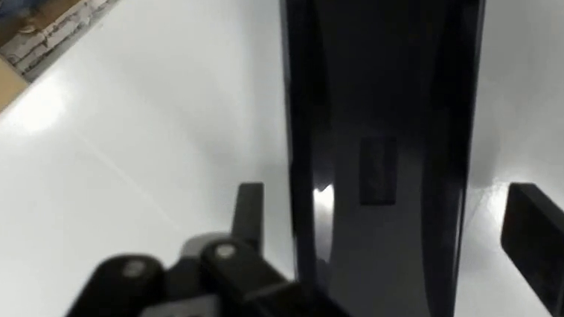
The spot at <252, 125> is at a depth of 175 millimeters.
The spot at <141, 265> has a depth from the camera of 112 millimeters.
The range from the camera to the spot at <7, 47> is 1064 millimeters.
The image puts the spot at <102, 4> at a depth of 1016 millimeters.
The spot at <468, 55> sits 133 millimeters from the camera.
In the depth comparison of the spot at <166, 276> and the spot at <440, 148>, the closer one is the spot at <166, 276>.
